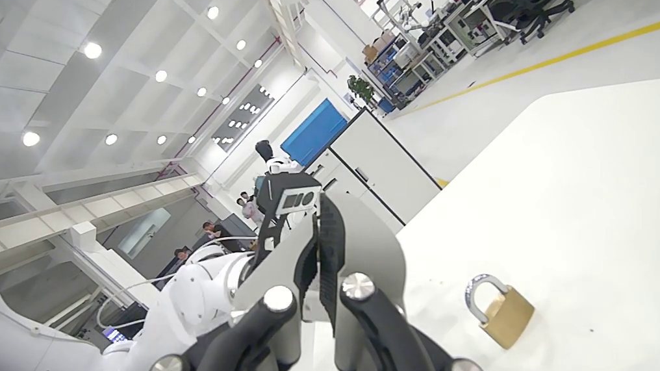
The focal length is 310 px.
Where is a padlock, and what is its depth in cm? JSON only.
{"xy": [507, 316], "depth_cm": 25.9}
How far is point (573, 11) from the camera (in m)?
2.908
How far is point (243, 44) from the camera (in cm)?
562.6
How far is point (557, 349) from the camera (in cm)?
22.5
